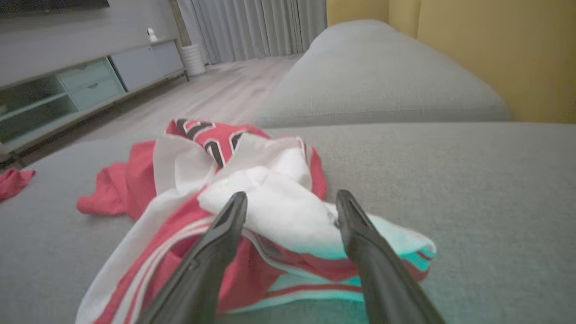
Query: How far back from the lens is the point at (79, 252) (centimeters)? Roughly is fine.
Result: 19
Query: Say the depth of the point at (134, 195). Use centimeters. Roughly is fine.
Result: 18
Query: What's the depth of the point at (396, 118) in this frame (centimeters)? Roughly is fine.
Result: 44
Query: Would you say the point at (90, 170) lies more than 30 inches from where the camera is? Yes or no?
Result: no
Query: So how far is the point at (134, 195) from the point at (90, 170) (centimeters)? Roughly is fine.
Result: 22
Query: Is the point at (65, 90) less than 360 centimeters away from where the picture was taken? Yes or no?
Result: yes
